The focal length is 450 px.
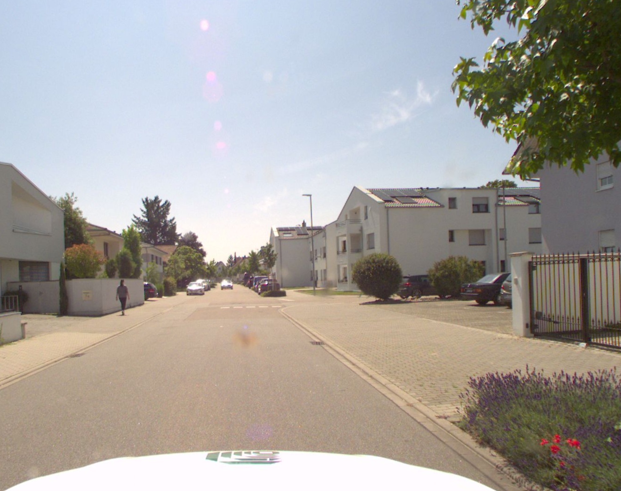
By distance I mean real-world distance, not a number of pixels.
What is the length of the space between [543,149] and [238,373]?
505cm

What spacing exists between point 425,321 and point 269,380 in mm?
8789

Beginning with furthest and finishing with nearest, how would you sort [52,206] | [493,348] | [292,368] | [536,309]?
[52,206]
[536,309]
[493,348]
[292,368]

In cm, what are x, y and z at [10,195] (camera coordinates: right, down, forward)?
(-1434, -241, 1973)

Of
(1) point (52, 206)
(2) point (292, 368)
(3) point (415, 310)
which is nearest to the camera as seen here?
(2) point (292, 368)

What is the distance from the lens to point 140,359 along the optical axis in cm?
853

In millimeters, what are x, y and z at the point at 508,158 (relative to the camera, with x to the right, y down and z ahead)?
(1778, -773, 4636)

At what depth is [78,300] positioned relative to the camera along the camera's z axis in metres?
20.1

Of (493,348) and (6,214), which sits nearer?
(493,348)

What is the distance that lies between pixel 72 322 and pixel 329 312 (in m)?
10.6

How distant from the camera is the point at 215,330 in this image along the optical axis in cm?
1345

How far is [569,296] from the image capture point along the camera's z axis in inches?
443

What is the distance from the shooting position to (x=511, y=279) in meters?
11.0

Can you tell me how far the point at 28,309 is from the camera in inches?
791

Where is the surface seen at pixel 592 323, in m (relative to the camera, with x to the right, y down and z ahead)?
(6.15, 1.78, 11.19)

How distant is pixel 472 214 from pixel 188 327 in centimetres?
3475

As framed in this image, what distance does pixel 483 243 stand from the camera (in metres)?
44.6

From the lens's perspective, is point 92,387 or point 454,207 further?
point 454,207

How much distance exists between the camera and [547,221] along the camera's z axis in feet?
82.9

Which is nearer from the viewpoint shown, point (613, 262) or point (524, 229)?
point (613, 262)

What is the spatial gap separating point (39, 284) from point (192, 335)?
12977 mm

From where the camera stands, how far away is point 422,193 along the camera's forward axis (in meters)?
45.0

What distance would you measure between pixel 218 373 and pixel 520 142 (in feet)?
16.8
